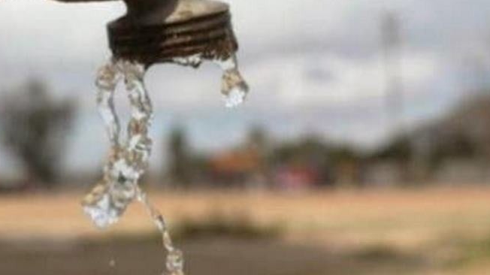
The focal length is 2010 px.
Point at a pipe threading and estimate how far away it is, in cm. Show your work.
Pixel: (175, 40)
Edge pixels: (109, 45), (234, 35)
Size in the image = √((234 - 109)² + (45 - 35)²) = 125 px
Real size ≈ 2.7 cm
Distance = focal length × real size / size in the image = 2010 × 2.7 / 125 = 43.4 cm
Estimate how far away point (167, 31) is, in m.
0.43
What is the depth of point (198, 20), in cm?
42.9
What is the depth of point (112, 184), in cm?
47.0
